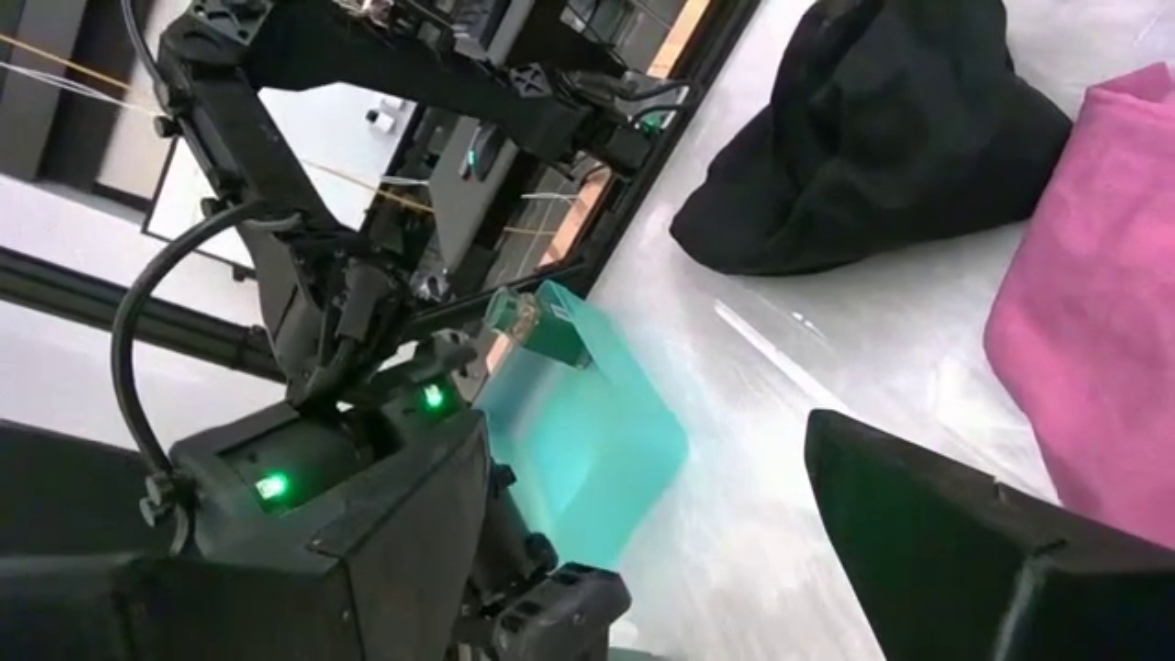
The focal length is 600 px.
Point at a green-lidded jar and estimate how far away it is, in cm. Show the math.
Location: (527, 318)
Edge pixels: (532, 351), (552, 300)
Apparent size = sqrt((552 - 532)^2 + (351 - 300)^2) = 55 px
Actual size ≈ 5.3 cm
Depth = focal length * actual size / apparent size = 600 * 5.3 / 55 = 57.8 cm
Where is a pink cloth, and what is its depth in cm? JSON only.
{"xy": [1078, 340], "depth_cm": 22.2}
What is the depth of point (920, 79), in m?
0.277
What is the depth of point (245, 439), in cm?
25.2
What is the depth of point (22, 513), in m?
1.599
